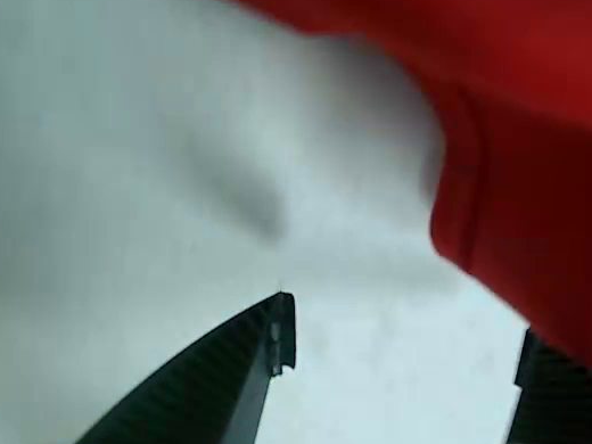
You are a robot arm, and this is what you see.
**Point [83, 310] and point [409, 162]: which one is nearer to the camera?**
Point [409, 162] is nearer.

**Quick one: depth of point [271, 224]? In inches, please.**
Looks like 5.3 in.

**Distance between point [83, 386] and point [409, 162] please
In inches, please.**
Best guess: 5.0 in.

